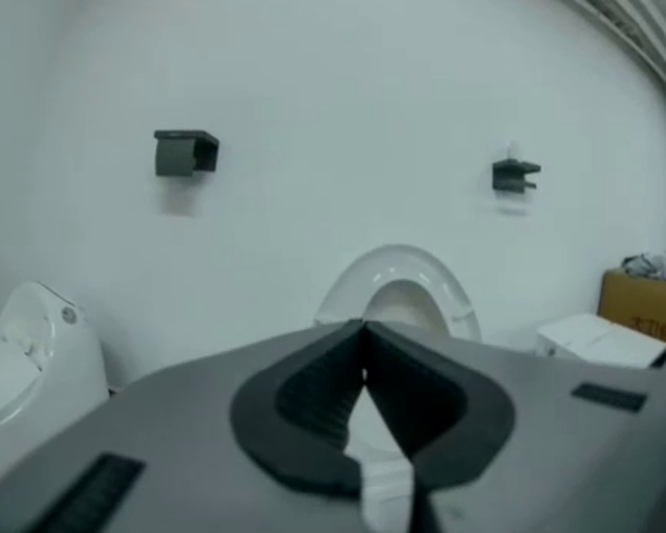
### Judging by depth only, is the lid located at x=397, y=286 nearer to the viewer than pixel x=430, y=96?
(1) Yes
(2) No
1

### Check whether the distance from the camera to pixel x=309, y=71 is below 50 inches.
(1) Yes
(2) No
1

### Depth reading at pixel x=362, y=249?
(1) 50 inches
(2) 28 inches
2

### Depth to pixel x=291, y=145, please.
(1) 12 inches
(2) 25 inches
2

### What's the camera's distance to pixel x=336, y=85?
(1) 11 inches
(2) 24 inches
2

